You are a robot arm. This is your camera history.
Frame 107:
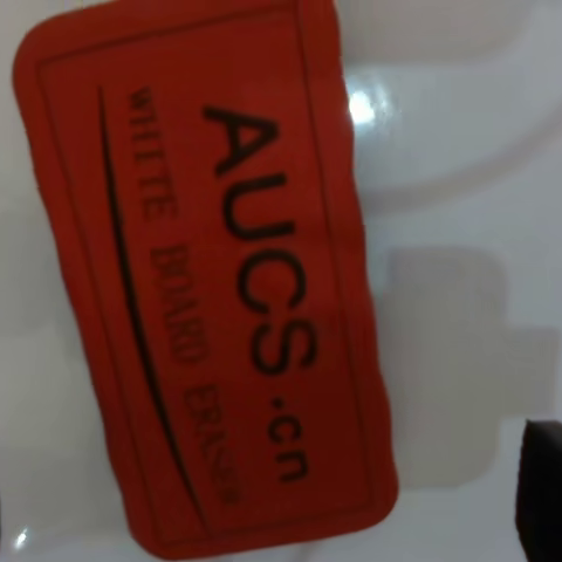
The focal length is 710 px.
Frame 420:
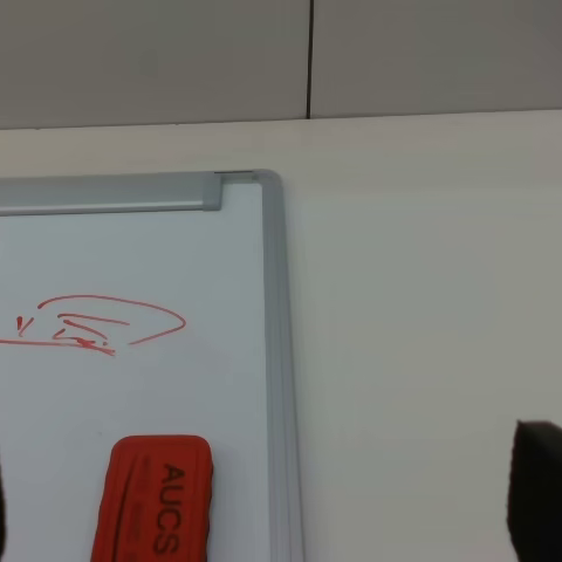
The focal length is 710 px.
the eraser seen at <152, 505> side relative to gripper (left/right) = left
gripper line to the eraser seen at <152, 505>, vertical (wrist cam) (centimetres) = 18.3 down
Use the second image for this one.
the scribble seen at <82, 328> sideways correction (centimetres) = 9.6 left
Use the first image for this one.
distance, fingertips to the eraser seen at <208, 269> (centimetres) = 3.4
